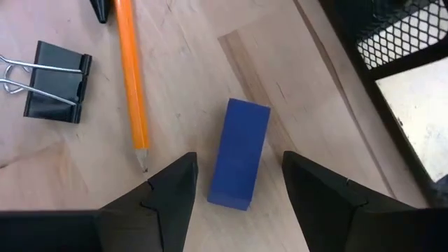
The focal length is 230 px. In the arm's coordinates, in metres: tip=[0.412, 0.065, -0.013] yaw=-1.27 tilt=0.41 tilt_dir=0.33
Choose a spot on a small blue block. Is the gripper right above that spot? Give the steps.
Small blue block: at (240, 154)
Spot straight below the gripper: (245, 164)
Gap right in the image ~ -0.002 m
Gap up in the image ~ 0.006 m
Image right, in the arm's axes = (cos(yaw), sin(yaw)) = (cos(-1.27), sin(-1.27)) = (0.296, -0.955)
Image up, in the arm's axes = (-sin(yaw), cos(yaw)) = (0.955, 0.296)
Move = gap right * image right + gap up * image up = -0.002 * (0.296, -0.955) + 0.006 * (0.955, 0.296) = (0.005, 0.004) m
New position = tip + move = (0.412, 0.065) + (0.005, 0.004) = (0.417, 0.069) m
Distance to move = sqrt(0.005**2 + 0.004**2) = 0.006 m
Lined up (within 0.02 m)? 0.006 < 0.02, so yes
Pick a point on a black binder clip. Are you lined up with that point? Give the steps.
Black binder clip: at (57, 82)
Spot straight below the gripper: (245, 164)
Gap right in the image ~ -0.082 m
Gap up in the image ~ 0.037 m
Image right, in the arm's axes = (cos(yaw), sin(yaw)) = (cos(-1.27), sin(-1.27)) = (0.296, -0.955)
Image up, in the arm's axes = (-sin(yaw), cos(yaw)) = (0.955, 0.296)
Move = gap right * image right + gap up * image up = -0.082 * (0.296, -0.955) + 0.037 * (0.955, 0.296) = (0.011, 0.089) m
New position = tip + move = (0.412, 0.065) + (0.011, 0.089) = (0.423, 0.154) m
Distance to move = sqrt(0.011**2 + 0.089**2) = 0.090 m
Lined up (within 0.02 m)? 0.090 >= 0.02, so no
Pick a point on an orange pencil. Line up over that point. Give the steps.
Orange pencil: at (129, 83)
Spot straight below the gripper: (245, 164)
Gap right in the image ~ -0.052 m
Gap up in the image ~ 0.037 m
Image right, in the arm's axes = (cos(yaw), sin(yaw)) = (cos(-1.27), sin(-1.27)) = (0.296, -0.955)
Image up, in the arm's axes = (-sin(yaw), cos(yaw)) = (0.955, 0.296)
Move = gap right * image right + gap up * image up = -0.052 * (0.296, -0.955) + 0.037 * (0.955, 0.296) = (0.020, 0.061) m
New position = tip + move = (0.412, 0.065) + (0.020, 0.061) = (0.432, 0.126) m
Distance to move = sqrt(0.020**2 + 0.061**2) = 0.064 m
Lined up to begin with (within 0.02 m)? 0.064 >= 0.02, so no
